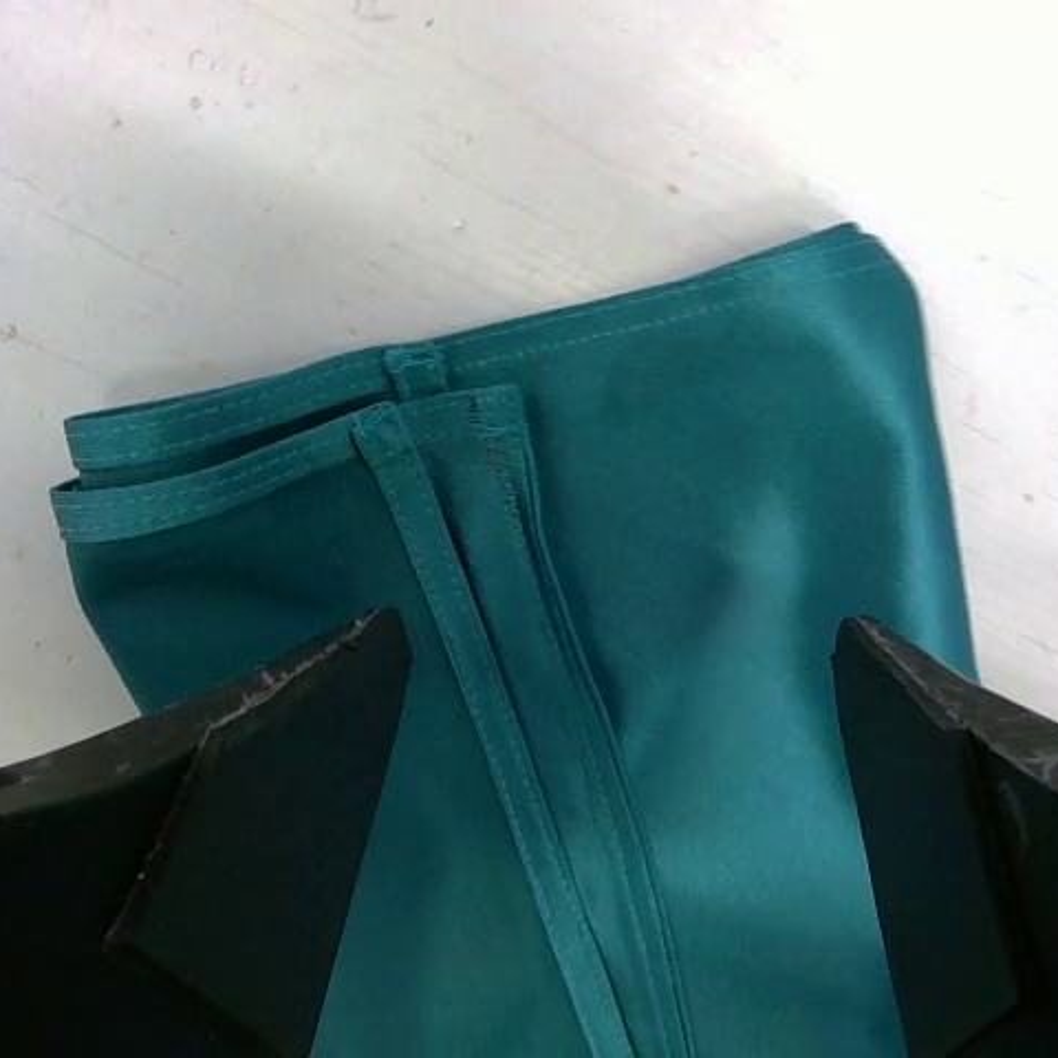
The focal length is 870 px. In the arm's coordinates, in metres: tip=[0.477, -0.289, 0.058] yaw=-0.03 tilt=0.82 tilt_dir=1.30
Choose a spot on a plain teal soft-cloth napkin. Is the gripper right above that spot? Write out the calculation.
Plain teal soft-cloth napkin: pixel (622, 508)
Where the gripper would land: (582, 602)
Offset right in the picture ~ 0.008 m
Offset up in the picture ~ 0.019 m
Picture right, in the arm's axes = (cos(yaw), sin(yaw)) = (cos(-0.03), sin(-0.03)) = (1.000, -0.030)
Picture up, in the arm's axes = (-sin(yaw), cos(yaw)) = (0.030, 1.000)
Move = offset right * picture right + offset up * picture up = 0.008 * (1.000, -0.030) + 0.019 * (0.030, 1.000) = (0.009, 0.019) m
Target = tip + move = (0.477, -0.289) + (0.009, 0.019) = (0.486, -0.270) m
Distance to move = sqrt(0.009**2 + 0.019**2) = 0.021 m
Lined up (within 0.02 m)? 0.021 >= 0.02, so no
